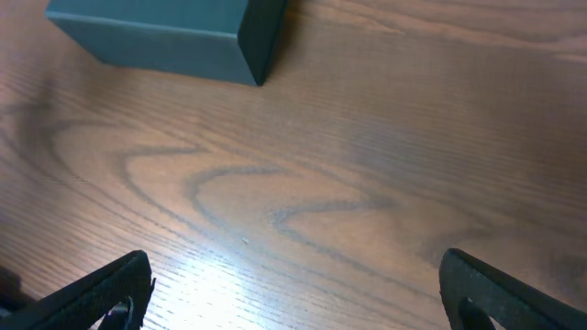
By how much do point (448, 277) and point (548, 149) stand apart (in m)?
0.25

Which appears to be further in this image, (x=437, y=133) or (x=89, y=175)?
(x=89, y=175)

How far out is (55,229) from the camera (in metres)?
0.32

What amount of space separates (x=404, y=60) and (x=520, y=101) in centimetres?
11.3

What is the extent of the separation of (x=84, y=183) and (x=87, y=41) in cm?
15.5

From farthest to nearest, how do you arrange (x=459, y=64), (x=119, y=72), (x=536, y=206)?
(x=119, y=72) > (x=459, y=64) > (x=536, y=206)

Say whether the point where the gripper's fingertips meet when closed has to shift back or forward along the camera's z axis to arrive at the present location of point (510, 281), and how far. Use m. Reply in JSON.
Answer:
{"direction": "back", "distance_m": 0.025}

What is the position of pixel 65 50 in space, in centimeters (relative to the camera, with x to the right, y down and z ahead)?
(-29.8, -15.0, 39.0)

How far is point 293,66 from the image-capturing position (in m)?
0.33

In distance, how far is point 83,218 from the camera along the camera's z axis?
1.045 ft

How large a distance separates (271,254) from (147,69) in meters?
0.26

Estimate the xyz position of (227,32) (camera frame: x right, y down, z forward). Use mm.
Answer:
(-52, -108, 244)

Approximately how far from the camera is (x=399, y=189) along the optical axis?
10.69 inches

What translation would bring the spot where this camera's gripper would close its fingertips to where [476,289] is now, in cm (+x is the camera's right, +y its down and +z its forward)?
(4.8, -0.2, -1.8)

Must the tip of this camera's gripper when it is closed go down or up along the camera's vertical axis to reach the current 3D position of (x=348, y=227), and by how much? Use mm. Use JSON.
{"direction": "down", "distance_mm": 23}

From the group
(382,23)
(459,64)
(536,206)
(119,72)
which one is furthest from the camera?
(119,72)

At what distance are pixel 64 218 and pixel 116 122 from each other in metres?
0.12

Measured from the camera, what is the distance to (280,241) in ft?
0.91

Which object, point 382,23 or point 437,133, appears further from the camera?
point 382,23

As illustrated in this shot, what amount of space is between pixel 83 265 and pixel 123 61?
0.752 ft

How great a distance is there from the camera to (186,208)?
30.1 centimetres

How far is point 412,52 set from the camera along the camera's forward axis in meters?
0.31

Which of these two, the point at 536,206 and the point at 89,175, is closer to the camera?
the point at 536,206

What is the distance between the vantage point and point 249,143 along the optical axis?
1.014ft

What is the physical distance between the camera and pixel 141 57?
323mm

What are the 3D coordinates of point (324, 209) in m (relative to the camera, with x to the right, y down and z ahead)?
(0.031, 0.043, 0.278)

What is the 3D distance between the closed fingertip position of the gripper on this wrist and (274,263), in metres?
0.19
